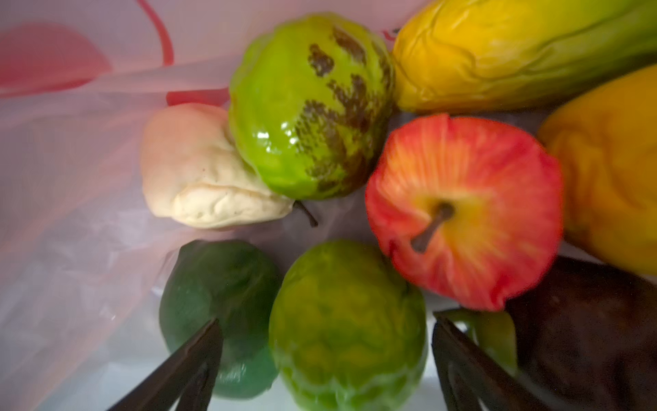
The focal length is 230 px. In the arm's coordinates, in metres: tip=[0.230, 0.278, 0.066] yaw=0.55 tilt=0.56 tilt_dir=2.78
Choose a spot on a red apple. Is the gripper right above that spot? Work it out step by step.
Red apple: pixel (464, 190)
Where the gripper would land: (322, 331)
Offset right in the image ~ 0.048 m
Offset up in the image ~ 0.054 m
Image right, in the arm's axes = (cos(yaw), sin(yaw)) = (cos(0.55), sin(0.55)) = (0.853, 0.523)
Image up, in the arm's axes = (-sin(yaw), cos(yaw)) = (-0.523, 0.853)
Move = offset right * image right + offset up * image up = 0.048 * (0.853, 0.523) + 0.054 * (-0.523, 0.853) = (0.013, 0.071) m
Target = tip + move = (0.230, 0.278) + (0.013, 0.071) = (0.243, 0.349) m
Distance to move = sqrt(0.013**2 + 0.071**2) = 0.072 m
Lined up (within 0.02 m)? 0.072 >= 0.02, so no
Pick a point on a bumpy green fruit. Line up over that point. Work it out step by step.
Bumpy green fruit: pixel (313, 79)
Where the gripper would land: (322, 331)
Offset right in the image ~ 0.001 m
Offset up in the image ~ 0.091 m
Image right, in the arm's axes = (cos(yaw), sin(yaw)) = (cos(0.55), sin(0.55)) = (0.853, 0.523)
Image up, in the arm's axes = (-sin(yaw), cos(yaw)) = (-0.523, 0.853)
Move = offset right * image right + offset up * image up = 0.001 * (0.853, 0.523) + 0.091 * (-0.523, 0.853) = (-0.047, 0.078) m
Target = tip + move = (0.230, 0.278) + (-0.047, 0.078) = (0.183, 0.356) m
Distance to move = sqrt((-0.047)**2 + 0.078**2) = 0.091 m
Lined up already (within 0.02 m)? 0.091 >= 0.02, so no
